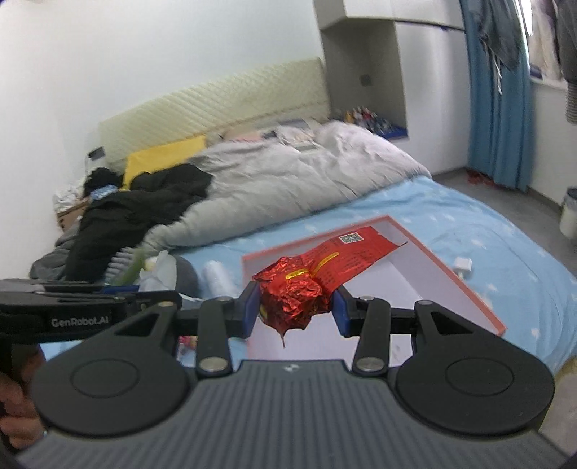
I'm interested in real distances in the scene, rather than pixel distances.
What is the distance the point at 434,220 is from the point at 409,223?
7.3 cm

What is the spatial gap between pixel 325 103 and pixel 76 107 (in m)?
2.094

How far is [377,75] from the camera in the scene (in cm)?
181.8

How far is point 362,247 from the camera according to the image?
0.143 meters

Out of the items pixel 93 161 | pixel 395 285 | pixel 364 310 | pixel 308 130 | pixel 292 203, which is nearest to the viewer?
pixel 364 310

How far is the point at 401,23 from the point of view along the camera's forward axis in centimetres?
133.6

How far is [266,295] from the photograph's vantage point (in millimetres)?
129

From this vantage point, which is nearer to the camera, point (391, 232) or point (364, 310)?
point (364, 310)

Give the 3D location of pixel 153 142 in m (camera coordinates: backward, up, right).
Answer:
(-1.768, 0.609, -1.064)

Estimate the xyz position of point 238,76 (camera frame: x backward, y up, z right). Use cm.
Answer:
(-172.2, 106.6, -40.4)

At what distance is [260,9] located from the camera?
5.094 feet

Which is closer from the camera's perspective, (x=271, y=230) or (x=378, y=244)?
(x=378, y=244)

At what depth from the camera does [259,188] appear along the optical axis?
797mm

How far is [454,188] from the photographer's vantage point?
6.210 feet

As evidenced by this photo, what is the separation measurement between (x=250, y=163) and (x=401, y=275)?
2.549ft

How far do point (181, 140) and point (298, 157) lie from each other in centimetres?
118.5

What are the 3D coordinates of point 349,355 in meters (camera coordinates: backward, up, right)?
(-0.395, -0.217, 0.092)

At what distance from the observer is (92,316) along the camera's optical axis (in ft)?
0.330

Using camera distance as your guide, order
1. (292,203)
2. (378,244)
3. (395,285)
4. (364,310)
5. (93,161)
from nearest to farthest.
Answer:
(364,310) → (378,244) → (395,285) → (292,203) → (93,161)

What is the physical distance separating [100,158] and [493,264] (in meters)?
2.510

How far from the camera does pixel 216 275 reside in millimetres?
562

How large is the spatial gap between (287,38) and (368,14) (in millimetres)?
680

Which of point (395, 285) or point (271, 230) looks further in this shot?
point (271, 230)
